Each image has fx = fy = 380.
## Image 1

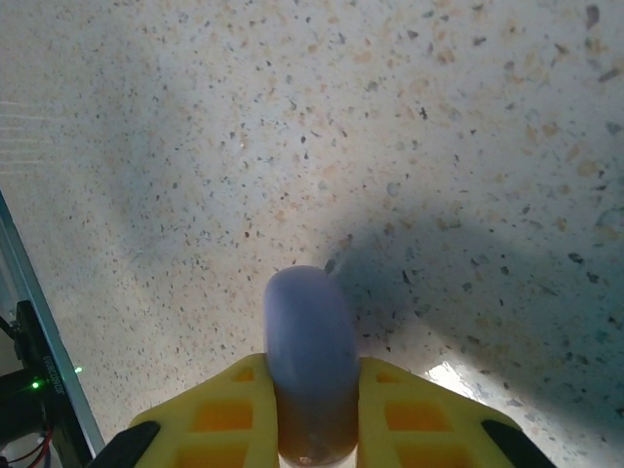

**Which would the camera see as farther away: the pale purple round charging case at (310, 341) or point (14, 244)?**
point (14, 244)

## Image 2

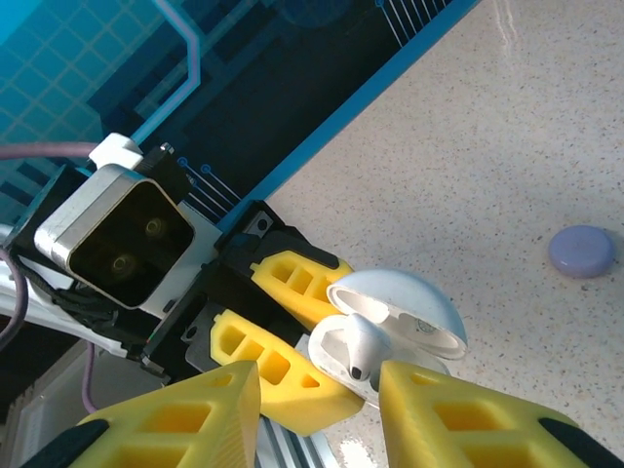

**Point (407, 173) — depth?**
~0.528 metres

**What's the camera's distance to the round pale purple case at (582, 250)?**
~0.331 metres

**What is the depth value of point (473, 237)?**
~0.419 metres

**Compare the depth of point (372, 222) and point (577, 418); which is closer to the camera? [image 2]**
point (577, 418)

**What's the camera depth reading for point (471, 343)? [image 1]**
~0.096 metres

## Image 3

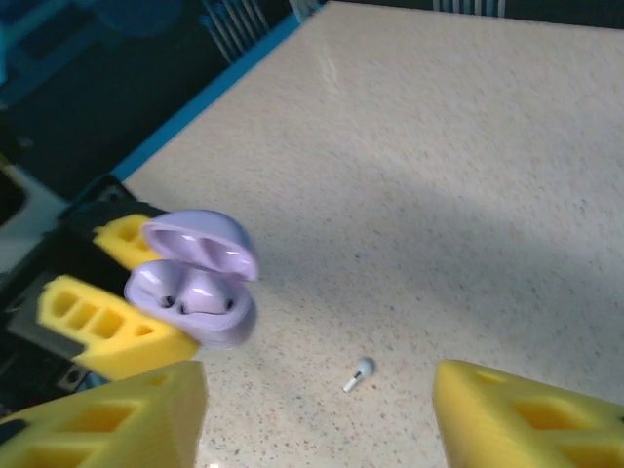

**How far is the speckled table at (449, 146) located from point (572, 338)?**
~0.246 metres

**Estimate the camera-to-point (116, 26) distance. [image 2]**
~0.535 metres

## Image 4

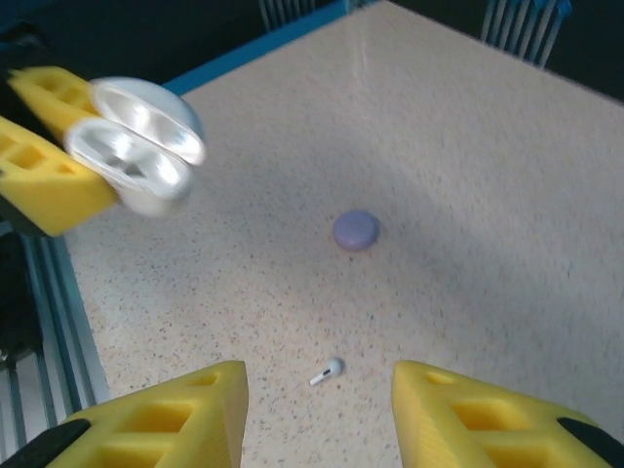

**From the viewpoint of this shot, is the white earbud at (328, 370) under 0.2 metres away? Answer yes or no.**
no

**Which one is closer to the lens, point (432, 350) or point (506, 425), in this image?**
point (506, 425)

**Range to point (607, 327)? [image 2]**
~0.307 metres

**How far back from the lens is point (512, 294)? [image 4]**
~0.372 metres

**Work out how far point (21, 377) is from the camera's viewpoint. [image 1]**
~0.358 metres

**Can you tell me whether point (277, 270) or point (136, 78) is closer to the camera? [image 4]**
point (277, 270)

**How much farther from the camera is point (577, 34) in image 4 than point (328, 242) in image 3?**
0.067 metres

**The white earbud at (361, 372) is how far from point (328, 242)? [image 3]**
~0.154 metres

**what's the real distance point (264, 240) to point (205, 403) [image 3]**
~0.380 metres

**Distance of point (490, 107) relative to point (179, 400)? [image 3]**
~0.494 metres

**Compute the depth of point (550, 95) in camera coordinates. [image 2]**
~0.463 metres

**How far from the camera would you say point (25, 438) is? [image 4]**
~0.361 metres

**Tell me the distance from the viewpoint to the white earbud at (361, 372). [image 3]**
~0.333 metres

